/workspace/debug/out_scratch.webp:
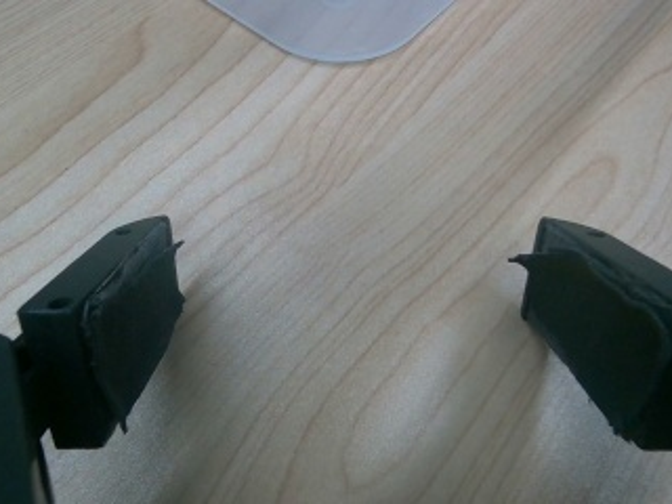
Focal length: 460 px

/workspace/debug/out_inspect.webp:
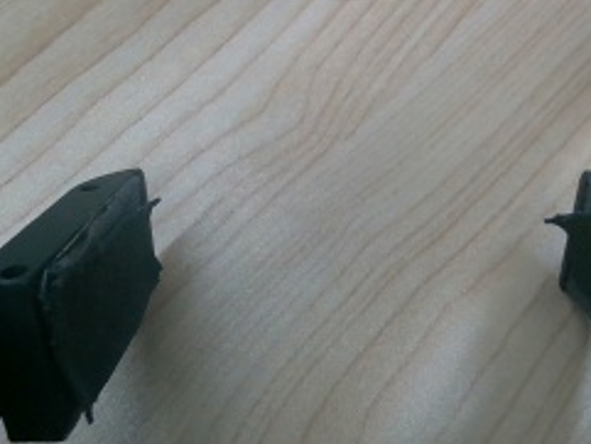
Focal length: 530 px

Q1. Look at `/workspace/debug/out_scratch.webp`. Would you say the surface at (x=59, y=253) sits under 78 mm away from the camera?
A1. Nope.

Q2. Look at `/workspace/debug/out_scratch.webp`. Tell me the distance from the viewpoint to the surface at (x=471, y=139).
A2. 123 mm.

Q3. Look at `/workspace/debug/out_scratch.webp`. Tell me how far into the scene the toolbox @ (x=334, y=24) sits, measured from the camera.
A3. 139 mm.

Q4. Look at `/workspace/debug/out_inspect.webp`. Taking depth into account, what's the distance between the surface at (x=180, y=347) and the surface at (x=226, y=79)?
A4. 60 mm.

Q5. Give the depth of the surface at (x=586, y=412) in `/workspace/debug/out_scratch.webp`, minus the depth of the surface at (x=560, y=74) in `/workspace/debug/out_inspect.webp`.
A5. -23 mm.

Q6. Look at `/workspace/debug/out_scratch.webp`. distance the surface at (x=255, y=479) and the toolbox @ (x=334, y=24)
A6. 126 mm.

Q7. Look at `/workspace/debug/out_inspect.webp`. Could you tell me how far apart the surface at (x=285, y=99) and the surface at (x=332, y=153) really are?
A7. 17 mm.

